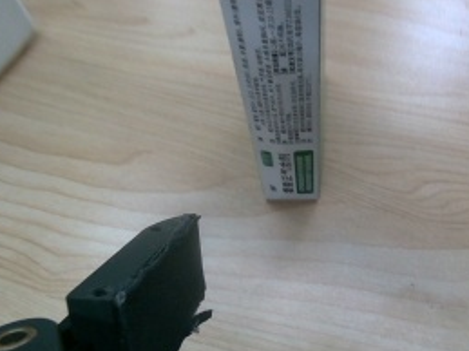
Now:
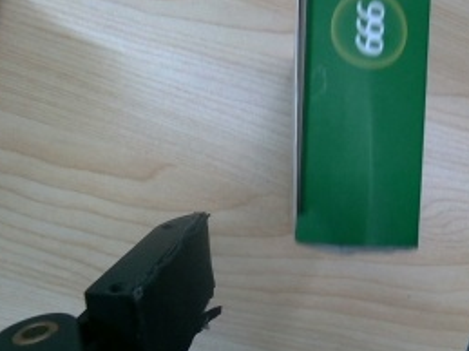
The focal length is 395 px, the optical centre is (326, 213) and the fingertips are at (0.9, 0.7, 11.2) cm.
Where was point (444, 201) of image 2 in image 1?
[438, 182]
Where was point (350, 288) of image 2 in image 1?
[338, 274]
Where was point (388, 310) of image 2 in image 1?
[388, 302]
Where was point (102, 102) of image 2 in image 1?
[96, 104]
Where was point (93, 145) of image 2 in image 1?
[77, 136]
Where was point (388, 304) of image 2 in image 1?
[387, 295]
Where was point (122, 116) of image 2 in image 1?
[111, 114]
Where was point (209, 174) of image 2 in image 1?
[185, 159]
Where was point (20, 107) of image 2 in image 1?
[22, 108]
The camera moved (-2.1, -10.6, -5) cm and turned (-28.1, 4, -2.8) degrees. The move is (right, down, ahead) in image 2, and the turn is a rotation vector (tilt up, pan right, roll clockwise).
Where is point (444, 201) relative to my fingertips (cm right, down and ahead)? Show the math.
Same point in image 1: (438, 182)
Lens distortion: small
Without the rotation = (438, 182) rotated by (28.1, -4, 2.8) degrees = (432, -30)
Disparity in y = -30 - 201 = -231 px
Pixels from centre = -30 - 213 = -243 px
Depth = (focal length × move down - pixels from centre × move ahead) / disparity = (395 × (-10.6) - (-243) × (-5)) / (-231) = (-4187 - 1215) / (-231) = -5402 / (-231) = 23.4 cm
Right of the camera = (x - centre x) × depth / focal length = (444 - 326) × 23.4 / 395 = 7.0 cm
Down from the camera = (y - centre y) × depth / focal length = (201 - 213) × 23.4 / 395 = -0.7 cm
From the fingertips = (right, down, depth) - fingertips = (7.0, -0.7, 23.4) - (0.9, 0.7, 11.2) = (6.1, -1.4, 12.2) cm
Between the fingers? no
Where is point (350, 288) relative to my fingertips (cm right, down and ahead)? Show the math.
Same point in image 1: (338, 274)
Lens distortion: small
Without the rotation = (338, 274) rotated by (28.1, -4, 2.8) degrees = (312, 74)
Disparity in y = 74 - 288 = -214 px
Pixels from centre = 74 - 213 = -139 px
Depth = (focal length × move down - pixels from centre × move ahead) / disparity = (395 × (-10.6) - (-139) × (-5)) / (-214) = (-4187 - 695) / (-214) = -4882 / (-214) = 22.8 cm
Right of the camera = (x - centre x) × depth / focal length = (350 - 326) × 22.8 / 395 = 1.4 cm
Down from the camera = (y - centre y) × depth / focal length = (288 - 213) × 22.8 / 395 = 4.3 cm
From the fingertips = (right, down, depth) - fingertips = (1.4, 4.3, 22.8) - (0.9, 0.7, 11.2) = (0.5, 3.6, 11.6) cm
Between the fingers? no
